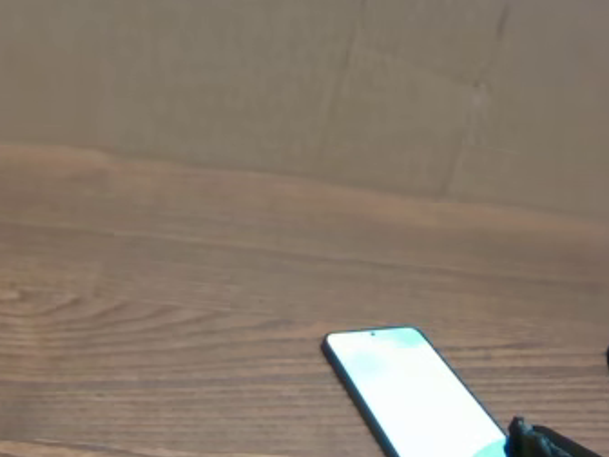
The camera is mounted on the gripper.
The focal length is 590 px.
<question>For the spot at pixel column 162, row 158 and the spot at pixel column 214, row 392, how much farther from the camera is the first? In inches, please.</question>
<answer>10.7</answer>
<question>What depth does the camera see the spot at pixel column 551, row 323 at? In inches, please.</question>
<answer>19.4</answer>
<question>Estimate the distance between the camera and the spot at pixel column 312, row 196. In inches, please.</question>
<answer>23.8</answer>
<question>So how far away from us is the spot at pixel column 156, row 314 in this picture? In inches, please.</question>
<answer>15.1</answer>
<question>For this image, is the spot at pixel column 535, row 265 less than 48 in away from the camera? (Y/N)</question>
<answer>Y</answer>
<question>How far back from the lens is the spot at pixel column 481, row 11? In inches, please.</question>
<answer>23.7</answer>
